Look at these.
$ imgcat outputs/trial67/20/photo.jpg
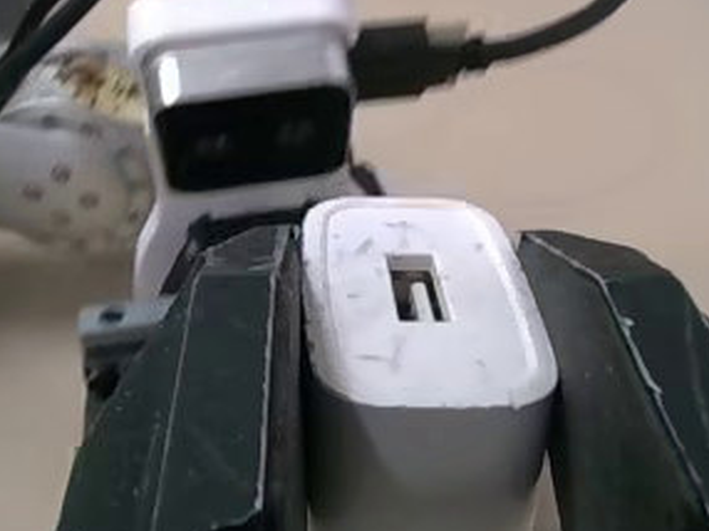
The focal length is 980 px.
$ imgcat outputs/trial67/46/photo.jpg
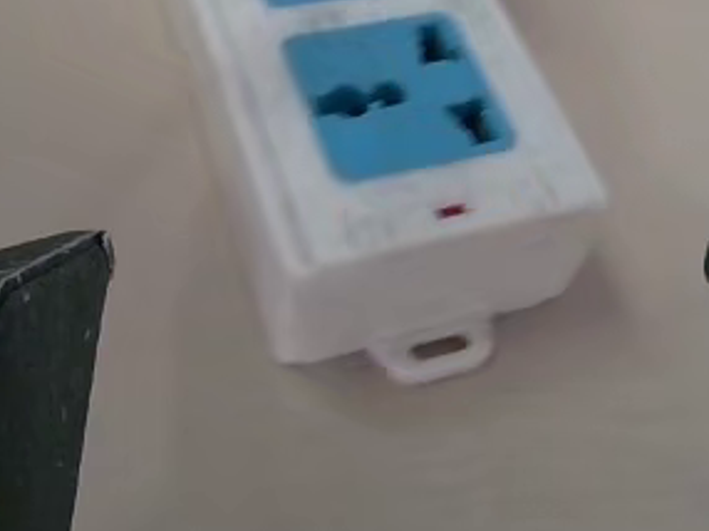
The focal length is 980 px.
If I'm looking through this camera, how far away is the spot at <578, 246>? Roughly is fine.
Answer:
approx. 17 cm
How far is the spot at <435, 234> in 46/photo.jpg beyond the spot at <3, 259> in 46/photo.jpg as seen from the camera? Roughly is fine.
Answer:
approx. 7 cm
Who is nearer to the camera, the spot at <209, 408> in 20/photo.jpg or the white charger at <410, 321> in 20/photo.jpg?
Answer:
the spot at <209, 408> in 20/photo.jpg
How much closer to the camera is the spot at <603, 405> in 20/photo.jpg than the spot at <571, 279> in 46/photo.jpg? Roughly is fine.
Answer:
12 cm
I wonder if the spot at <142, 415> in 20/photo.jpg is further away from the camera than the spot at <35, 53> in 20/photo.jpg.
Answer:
no
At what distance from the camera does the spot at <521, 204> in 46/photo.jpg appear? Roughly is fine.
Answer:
approx. 16 cm
